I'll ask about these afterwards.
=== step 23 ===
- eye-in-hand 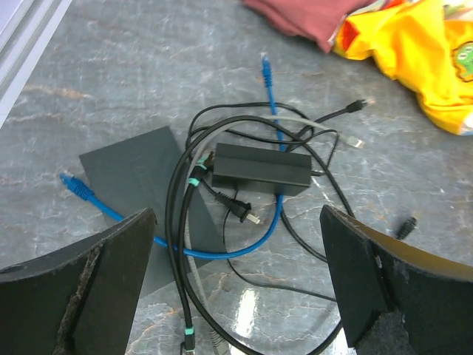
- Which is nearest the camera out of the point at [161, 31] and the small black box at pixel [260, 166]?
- the small black box at pixel [260, 166]
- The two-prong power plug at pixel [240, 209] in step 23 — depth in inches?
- 13.0 inches
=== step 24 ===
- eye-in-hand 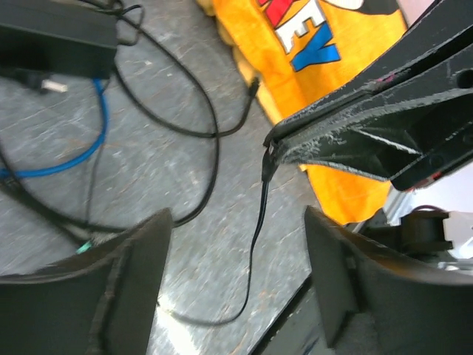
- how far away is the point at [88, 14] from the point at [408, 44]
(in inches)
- 10.2 inches
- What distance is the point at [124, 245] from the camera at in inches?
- 3.7 inches
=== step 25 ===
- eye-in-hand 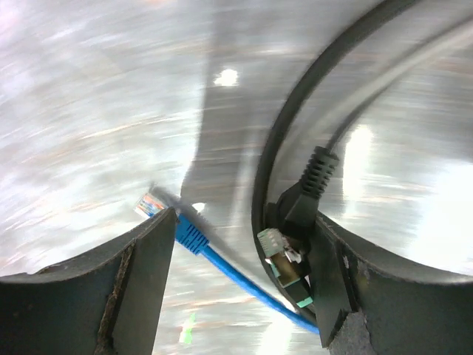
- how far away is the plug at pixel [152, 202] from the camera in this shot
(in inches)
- 6.5 inches
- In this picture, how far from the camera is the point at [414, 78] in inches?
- 4.8 inches
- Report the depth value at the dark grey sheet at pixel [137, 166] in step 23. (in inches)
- 12.8 inches
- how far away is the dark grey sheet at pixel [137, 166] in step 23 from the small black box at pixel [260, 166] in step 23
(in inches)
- 5.4 inches
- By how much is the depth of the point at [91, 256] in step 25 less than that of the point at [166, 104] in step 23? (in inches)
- 10.9 inches
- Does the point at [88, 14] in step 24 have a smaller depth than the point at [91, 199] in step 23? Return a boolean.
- true
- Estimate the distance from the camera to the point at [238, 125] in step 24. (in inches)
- 16.7 inches
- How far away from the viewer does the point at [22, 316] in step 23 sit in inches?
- 2.4 inches
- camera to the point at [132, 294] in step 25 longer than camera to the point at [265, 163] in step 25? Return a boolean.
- false
